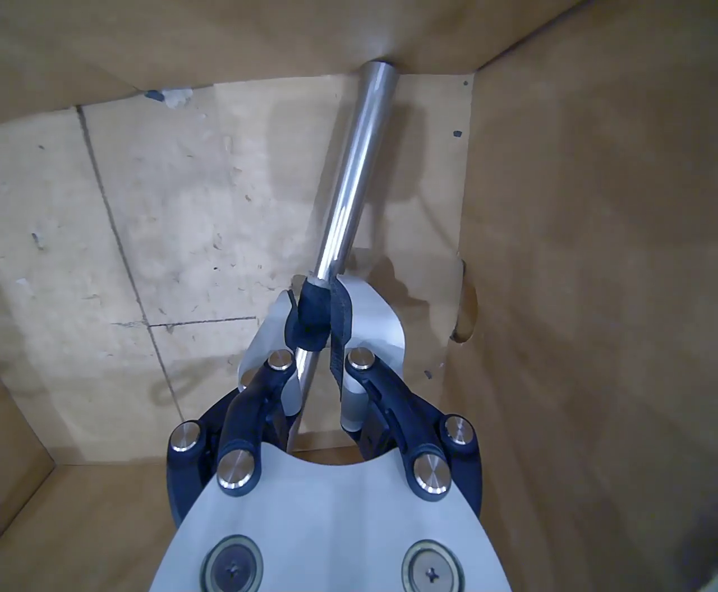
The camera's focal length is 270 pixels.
How far does the camera sit from point (343, 590)? Reply in plain English.
=> Maybe 49 mm.
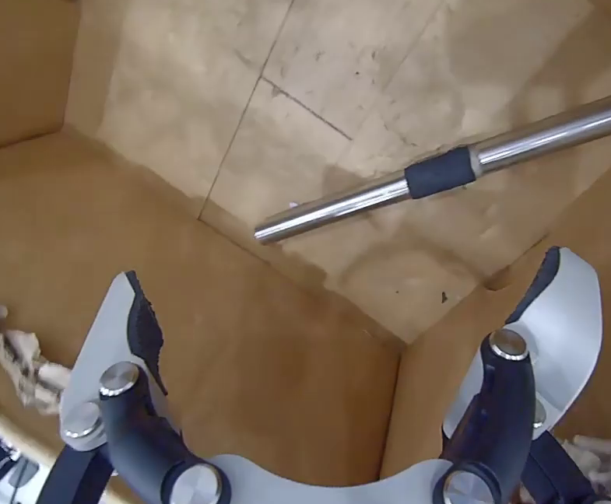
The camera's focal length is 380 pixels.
How far does the camera sit from the shiny metal rod @ (476, 159)? Reply in plain English.
=> Maybe 169 mm.
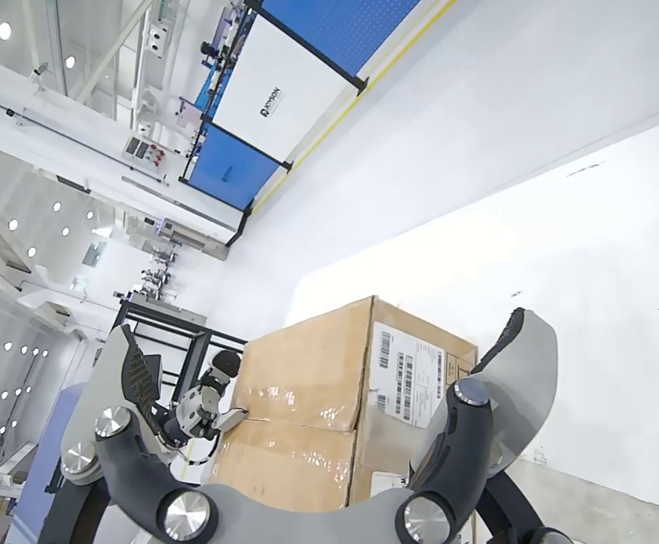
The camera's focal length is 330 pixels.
How far does the camera sit from point (458, 4)? Reply in plain English.
=> Maybe 2166 mm.
